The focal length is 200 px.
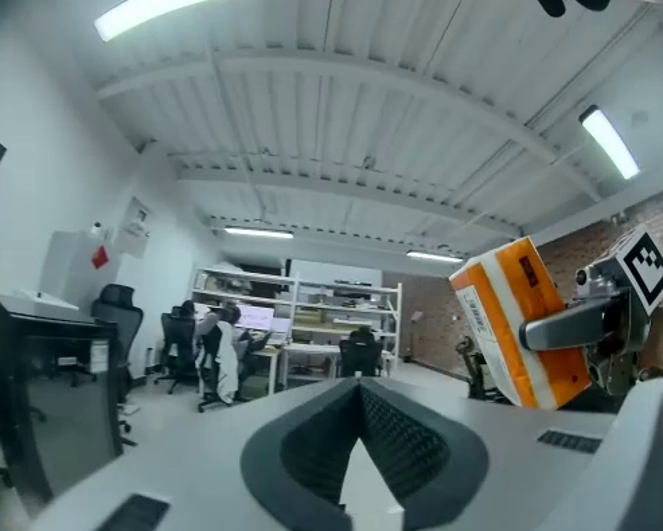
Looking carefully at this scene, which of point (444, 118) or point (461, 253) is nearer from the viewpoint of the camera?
point (444, 118)

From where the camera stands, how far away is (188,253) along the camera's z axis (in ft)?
18.974

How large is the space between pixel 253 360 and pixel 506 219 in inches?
280.85

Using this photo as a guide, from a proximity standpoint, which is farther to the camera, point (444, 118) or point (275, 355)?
point (275, 355)

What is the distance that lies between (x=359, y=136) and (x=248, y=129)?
1.964m

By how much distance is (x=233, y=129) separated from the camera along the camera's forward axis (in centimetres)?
316.7

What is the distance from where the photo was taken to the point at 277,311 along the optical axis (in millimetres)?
6687

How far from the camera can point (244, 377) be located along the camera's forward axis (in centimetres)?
380.7

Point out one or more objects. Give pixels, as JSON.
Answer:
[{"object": "carton", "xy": [519, 323]}]

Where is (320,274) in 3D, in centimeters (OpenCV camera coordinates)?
(-42.1, 36.2, 791.7)

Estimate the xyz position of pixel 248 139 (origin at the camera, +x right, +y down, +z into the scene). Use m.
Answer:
(-1.604, -2.327, 3.406)

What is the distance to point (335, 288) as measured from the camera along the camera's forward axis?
22.256ft

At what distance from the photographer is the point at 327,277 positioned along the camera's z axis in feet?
25.949

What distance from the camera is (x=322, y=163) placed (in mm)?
3820

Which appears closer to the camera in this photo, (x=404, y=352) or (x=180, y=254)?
(x=180, y=254)

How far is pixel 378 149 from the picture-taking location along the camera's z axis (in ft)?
10.621

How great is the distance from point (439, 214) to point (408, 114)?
8.217ft

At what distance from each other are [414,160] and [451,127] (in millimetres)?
936
